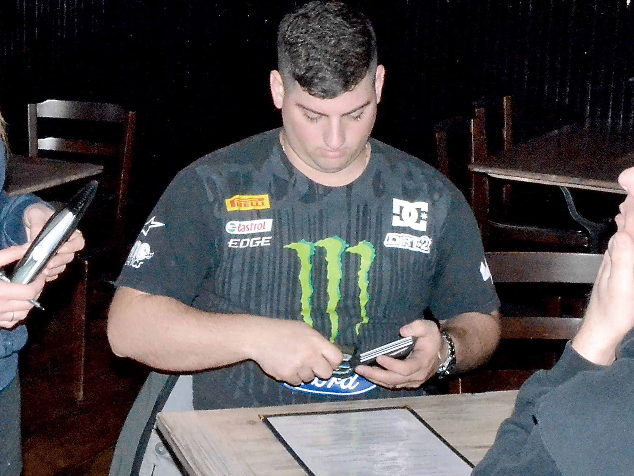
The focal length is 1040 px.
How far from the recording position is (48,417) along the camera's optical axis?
3.75m

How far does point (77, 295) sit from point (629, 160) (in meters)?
2.28

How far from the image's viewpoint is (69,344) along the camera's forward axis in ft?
14.3

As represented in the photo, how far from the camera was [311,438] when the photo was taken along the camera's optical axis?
5.40ft

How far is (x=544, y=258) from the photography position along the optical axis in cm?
235

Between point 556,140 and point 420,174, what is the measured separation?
2.74 metres

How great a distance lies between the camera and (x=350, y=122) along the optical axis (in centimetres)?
199

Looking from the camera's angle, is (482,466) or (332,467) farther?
(332,467)

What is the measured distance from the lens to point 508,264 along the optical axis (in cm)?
234

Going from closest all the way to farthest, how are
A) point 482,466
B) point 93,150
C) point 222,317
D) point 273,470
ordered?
point 482,466 → point 273,470 → point 222,317 → point 93,150

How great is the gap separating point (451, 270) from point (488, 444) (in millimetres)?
477

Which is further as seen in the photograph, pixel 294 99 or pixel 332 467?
pixel 294 99

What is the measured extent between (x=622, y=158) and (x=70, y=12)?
3.26 metres

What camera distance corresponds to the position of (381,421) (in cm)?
174

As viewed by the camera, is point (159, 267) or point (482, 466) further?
point (159, 267)

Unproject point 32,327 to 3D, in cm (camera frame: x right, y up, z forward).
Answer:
(-123, -39, 446)

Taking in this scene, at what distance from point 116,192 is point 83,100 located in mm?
659

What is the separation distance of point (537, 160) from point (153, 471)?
281cm

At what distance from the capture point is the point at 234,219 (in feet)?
6.52

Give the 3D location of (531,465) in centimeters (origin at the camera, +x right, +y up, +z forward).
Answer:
(23, -25, 116)

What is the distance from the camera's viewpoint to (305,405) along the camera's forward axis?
5.90 ft

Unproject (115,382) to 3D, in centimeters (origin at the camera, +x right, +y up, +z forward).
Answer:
(-80, -57, 409)

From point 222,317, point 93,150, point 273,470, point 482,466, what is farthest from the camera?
point 93,150
